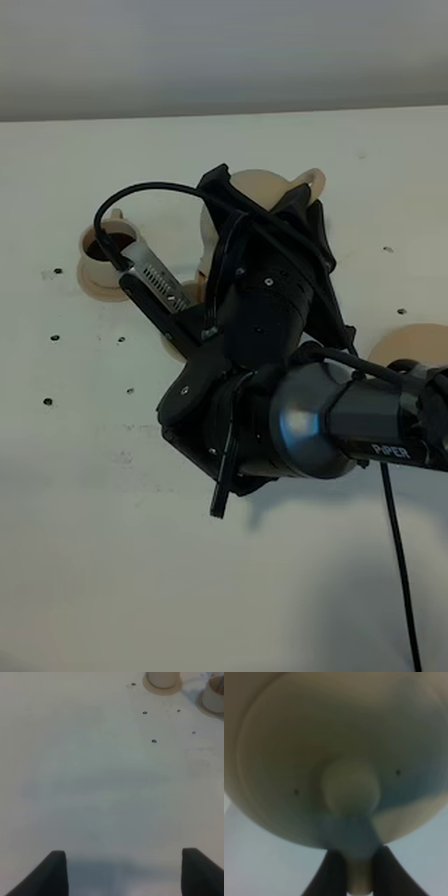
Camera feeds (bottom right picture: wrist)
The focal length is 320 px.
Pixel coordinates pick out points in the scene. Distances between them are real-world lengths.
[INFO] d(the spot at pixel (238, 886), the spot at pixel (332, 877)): 55.8 centimeters
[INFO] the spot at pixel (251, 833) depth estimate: 53.1 centimeters
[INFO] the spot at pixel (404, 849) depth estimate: 47.1 centimeters
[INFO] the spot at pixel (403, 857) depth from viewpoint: 47.5 centimeters
